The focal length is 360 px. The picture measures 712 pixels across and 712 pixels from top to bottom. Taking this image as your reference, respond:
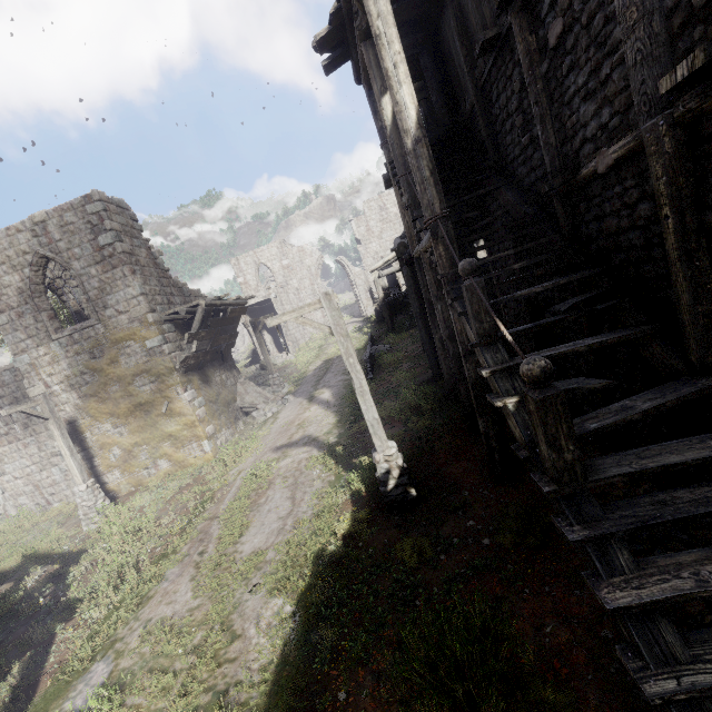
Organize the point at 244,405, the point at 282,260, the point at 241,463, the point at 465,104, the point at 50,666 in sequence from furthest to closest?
the point at 282,260 → the point at 244,405 → the point at 241,463 → the point at 465,104 → the point at 50,666

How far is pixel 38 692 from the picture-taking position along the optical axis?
21.6 feet

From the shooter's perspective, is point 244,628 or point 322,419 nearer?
point 244,628

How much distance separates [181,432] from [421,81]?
1572cm

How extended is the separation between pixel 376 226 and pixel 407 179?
28969mm

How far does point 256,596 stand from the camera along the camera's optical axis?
252 inches

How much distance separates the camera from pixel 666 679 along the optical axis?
2.65 m

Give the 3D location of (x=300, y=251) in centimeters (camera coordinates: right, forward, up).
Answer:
(-573, 3706, 1083)

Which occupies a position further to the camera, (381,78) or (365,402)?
(381,78)

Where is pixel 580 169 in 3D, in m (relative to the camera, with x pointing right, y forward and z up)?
(3.28, 5.21, 2.73)

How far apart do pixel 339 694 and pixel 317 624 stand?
119 centimetres

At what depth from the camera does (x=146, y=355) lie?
14.2 meters

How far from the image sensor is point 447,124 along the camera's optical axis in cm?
1020

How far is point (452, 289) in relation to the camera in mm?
6191

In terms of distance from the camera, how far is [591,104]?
4699 mm

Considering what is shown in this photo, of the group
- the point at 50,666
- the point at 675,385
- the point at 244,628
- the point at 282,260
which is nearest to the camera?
the point at 675,385

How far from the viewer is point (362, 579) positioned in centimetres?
611

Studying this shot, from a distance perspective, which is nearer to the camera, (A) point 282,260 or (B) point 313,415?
(B) point 313,415

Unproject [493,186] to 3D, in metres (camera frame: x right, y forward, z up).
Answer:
(3.03, 7.84, 3.74)

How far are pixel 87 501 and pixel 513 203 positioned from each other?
54.8 feet

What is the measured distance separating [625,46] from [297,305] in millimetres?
35214

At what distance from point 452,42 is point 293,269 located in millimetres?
29750

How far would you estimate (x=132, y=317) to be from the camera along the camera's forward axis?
13961mm
